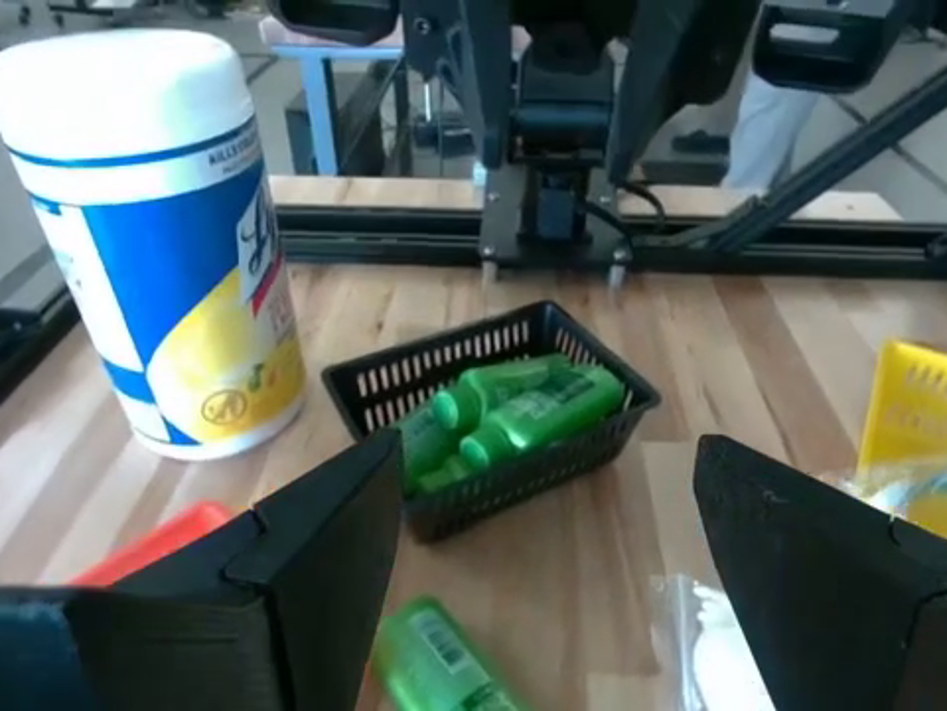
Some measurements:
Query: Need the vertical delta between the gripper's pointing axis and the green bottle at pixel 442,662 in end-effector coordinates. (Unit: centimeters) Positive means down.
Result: +14.6
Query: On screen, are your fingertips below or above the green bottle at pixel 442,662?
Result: above
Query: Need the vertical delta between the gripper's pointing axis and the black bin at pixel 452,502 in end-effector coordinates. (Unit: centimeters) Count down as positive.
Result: +11.1
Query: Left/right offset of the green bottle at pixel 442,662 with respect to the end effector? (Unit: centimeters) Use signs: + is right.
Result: -3.2
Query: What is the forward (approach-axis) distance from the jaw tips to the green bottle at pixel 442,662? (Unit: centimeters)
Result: 10.2
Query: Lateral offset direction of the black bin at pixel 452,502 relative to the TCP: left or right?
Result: left
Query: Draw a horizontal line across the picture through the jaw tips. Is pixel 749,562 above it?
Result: no
